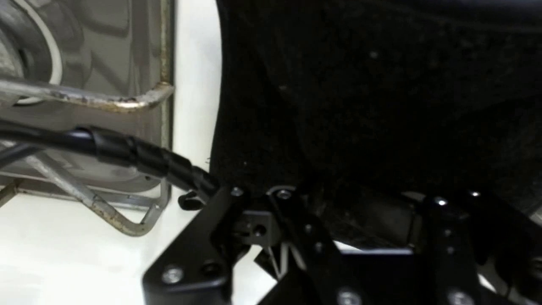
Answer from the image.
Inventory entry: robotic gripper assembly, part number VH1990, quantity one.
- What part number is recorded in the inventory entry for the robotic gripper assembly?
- The recorded part number is VH1990.
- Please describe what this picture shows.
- The picture shows a close view of black mechanical gripper parts and a black cable in front of a large dark object, with a metal stovetop and its worn wire grate at the left on a white surface.
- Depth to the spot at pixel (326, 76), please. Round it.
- Approximately 6 in
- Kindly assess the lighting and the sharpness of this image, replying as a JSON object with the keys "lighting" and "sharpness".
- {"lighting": "high contrast, with bright white areas and very dark areas", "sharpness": "somewhat soft"}
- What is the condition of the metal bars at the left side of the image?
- The metal bars appear worn and discoloured, with brownish marks on them.
